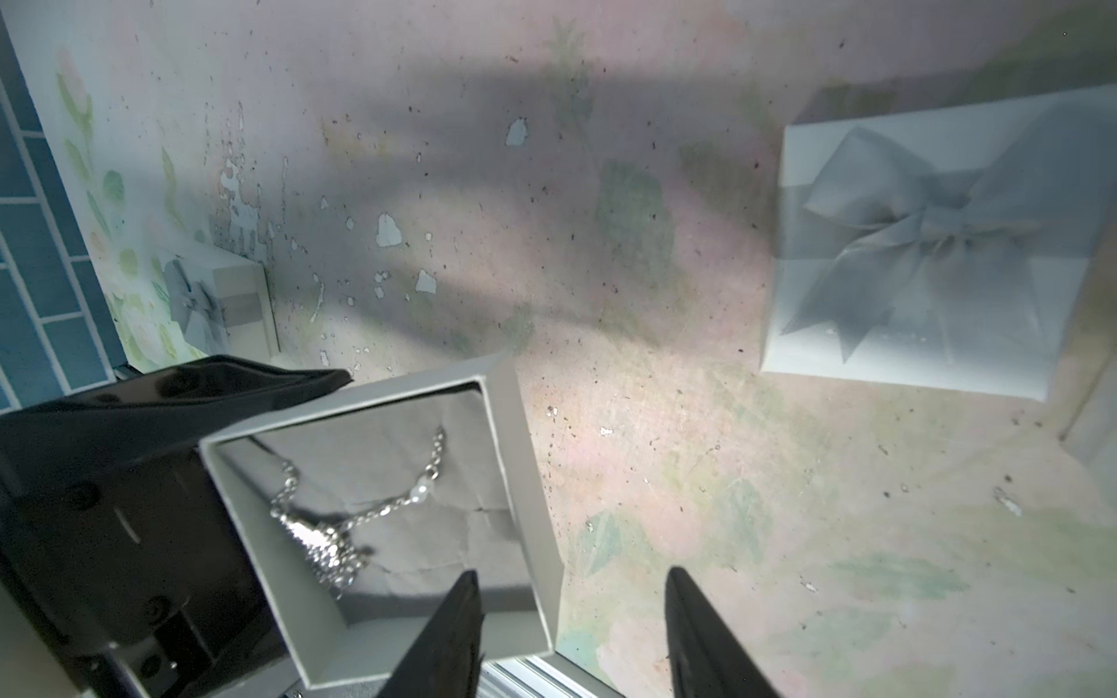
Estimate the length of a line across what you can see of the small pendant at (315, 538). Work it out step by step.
Real span ≈ 2.4 cm
Edges: (294, 515), (354, 580)
Span in pixels = sqrt((354 - 294)^2 + (580 - 515)^2) = 88 px
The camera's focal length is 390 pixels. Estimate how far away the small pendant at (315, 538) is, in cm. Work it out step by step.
Depth = focal length * real span / span in pixels = 390 * 2.4 / 88 = 10.6 cm
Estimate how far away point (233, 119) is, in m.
0.258
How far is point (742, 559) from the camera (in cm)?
19.2
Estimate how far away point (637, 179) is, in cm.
16.0
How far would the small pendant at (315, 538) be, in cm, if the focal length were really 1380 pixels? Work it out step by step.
Depth = focal length * real span / span in pixels = 1380 * 2.4 / 88 = 37.6 cm
